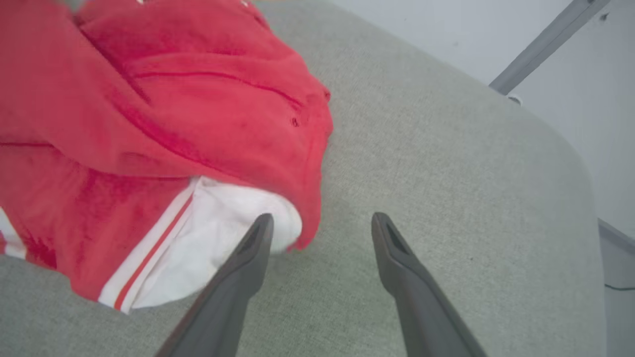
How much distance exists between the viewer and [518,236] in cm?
22.3

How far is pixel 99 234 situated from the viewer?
0.404 feet

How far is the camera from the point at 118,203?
0.122 m

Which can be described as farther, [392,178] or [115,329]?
[392,178]

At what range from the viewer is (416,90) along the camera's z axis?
273mm

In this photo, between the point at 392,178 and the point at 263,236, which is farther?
the point at 392,178

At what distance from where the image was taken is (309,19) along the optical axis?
28.4 cm

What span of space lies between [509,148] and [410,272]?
11.10 inches

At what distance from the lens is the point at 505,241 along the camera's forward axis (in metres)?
0.217

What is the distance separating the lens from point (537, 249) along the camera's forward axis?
0.224 meters

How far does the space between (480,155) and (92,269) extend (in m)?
0.320

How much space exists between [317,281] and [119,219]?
12.2cm

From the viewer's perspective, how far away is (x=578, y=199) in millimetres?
278

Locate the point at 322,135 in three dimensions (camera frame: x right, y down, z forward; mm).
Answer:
(4, -29, 166)

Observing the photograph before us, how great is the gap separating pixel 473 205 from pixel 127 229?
258 mm

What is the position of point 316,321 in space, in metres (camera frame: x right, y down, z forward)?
(0.000, 0.095, 0.163)

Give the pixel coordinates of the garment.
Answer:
(149,123)

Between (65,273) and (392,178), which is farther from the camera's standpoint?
(392,178)
